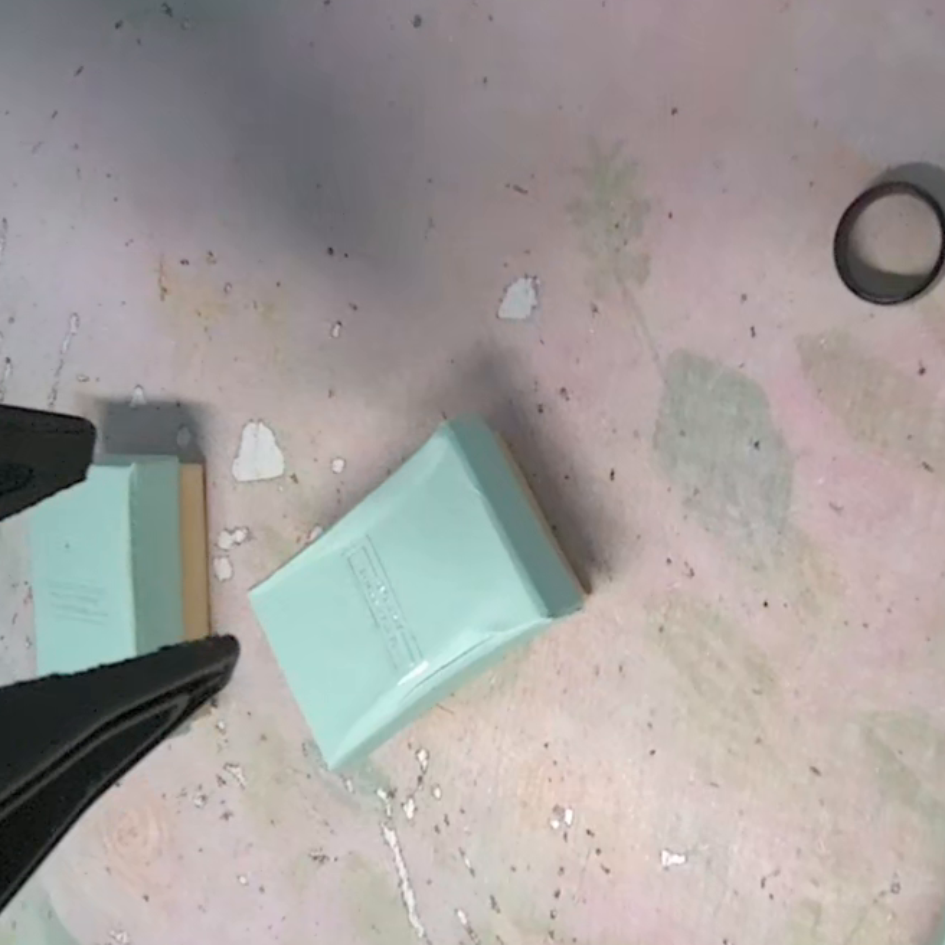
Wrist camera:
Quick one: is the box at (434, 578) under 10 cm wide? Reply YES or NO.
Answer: YES
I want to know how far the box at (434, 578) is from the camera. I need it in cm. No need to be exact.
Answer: 23 cm
